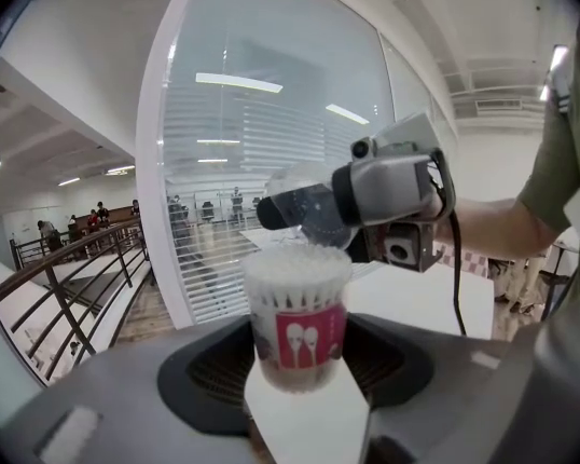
**So how far away from us is the point at (301, 140) in this picture?
a. 50.3 centimetres
b. 77.2 centimetres
c. 118.5 centimetres**
a. 50.3 centimetres

**What's the distance to the point at (162, 117) from the camera position?
a. 44.4 centimetres
b. 29.3 centimetres**
b. 29.3 centimetres

**What distance separates the point at (410, 298) from the camera?
a. 54.7 centimetres
b. 90.8 centimetres
c. 32.9 centimetres**
a. 54.7 centimetres

**depth from camera for the point at (180, 160)
a. 35.0 centimetres
b. 19.0 centimetres**
a. 35.0 centimetres

**Determine the distance from the point at (253, 89) to the point at (301, 140).
a. 36.8 centimetres
b. 61.4 centimetres
c. 13.2 centimetres
d. 22.1 centimetres**
d. 22.1 centimetres

**the depth at the point at (253, 89)?
a. 308.7 centimetres
b. 155.2 centimetres
c. 78.0 centimetres
d. 39.2 centimetres**
d. 39.2 centimetres

